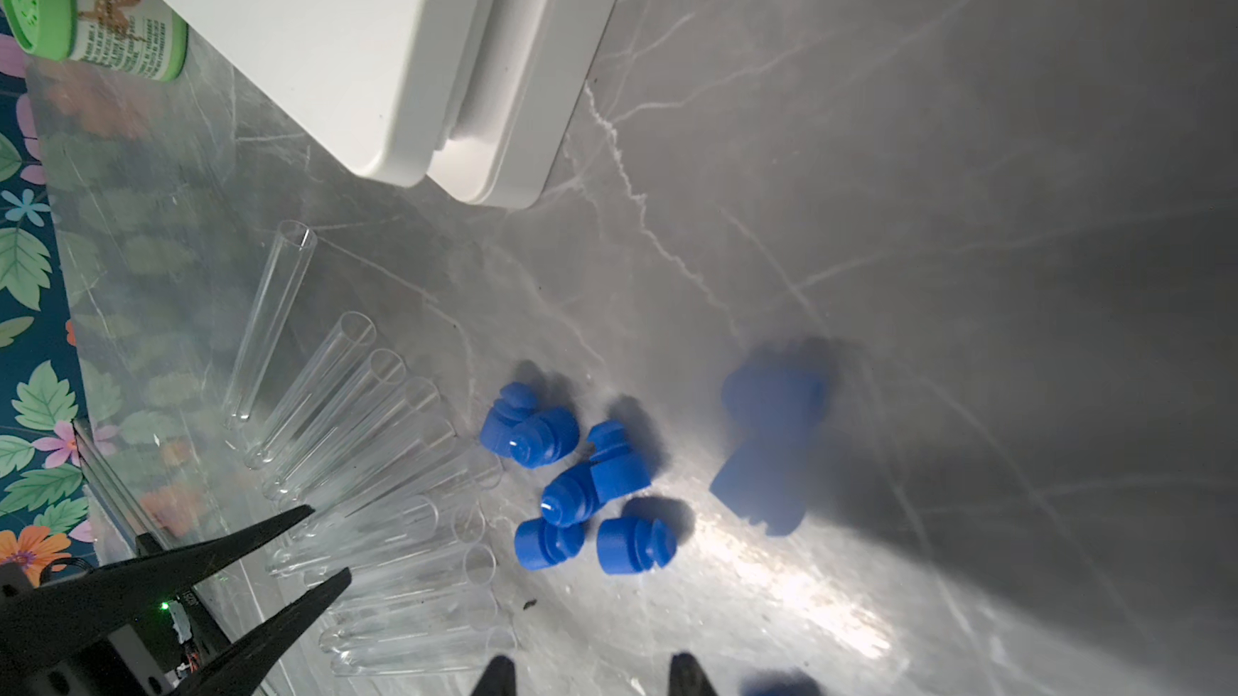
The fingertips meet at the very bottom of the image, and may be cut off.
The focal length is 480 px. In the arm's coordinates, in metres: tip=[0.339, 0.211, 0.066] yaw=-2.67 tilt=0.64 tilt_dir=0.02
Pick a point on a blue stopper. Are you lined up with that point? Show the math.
Blue stopper: at (638, 547)
Going straight down, the gripper lands at: (684, 565)
Error right in the picture ≈ -0.009 m
Error up in the picture ≈ 0.008 m
Picture right, in the arm's axes = (cos(yaw), sin(yaw)) = (cos(-2.67), sin(-2.67)) = (-0.891, -0.454)
Picture up, in the arm's axes = (-sin(yaw), cos(yaw)) = (0.454, -0.891)
Move = error right × picture right + error up × picture up = -0.009 × (-0.891, -0.454) + 0.008 × (0.454, -0.891) = (0.012, -0.003) m
Goal = tip + move = (0.339, 0.211) + (0.012, -0.003) = (0.351, 0.208) m
Distance to move = √(0.012² + (-0.003)²) = 0.012 m
Lined up (within 0.02 m)? 0.012 < 0.02, so yes
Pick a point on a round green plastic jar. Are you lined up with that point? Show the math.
Round green plastic jar: at (112, 31)
Going straight down, the gripper lands at: (684, 565)
Error right in the picture ≈ -0.274 m
Error up in the picture ≈ 0.182 m
Picture right, in the arm's axes = (cos(yaw), sin(yaw)) = (cos(-2.67), sin(-2.67)) = (-0.891, -0.454)
Picture up, in the arm's axes = (-sin(yaw), cos(yaw)) = (0.454, -0.891)
Move = error right × picture right + error up × picture up = -0.274 × (-0.891, -0.454) + 0.182 × (0.454, -0.891) = (0.327, -0.038) m
Goal = tip + move = (0.339, 0.211) + (0.327, -0.038) = (0.666, 0.173) m
Distance to move = √(0.327² + (-0.038)²) = 0.329 m
Lined up (within 0.02 m)? 0.329 ≥ 0.02, so no
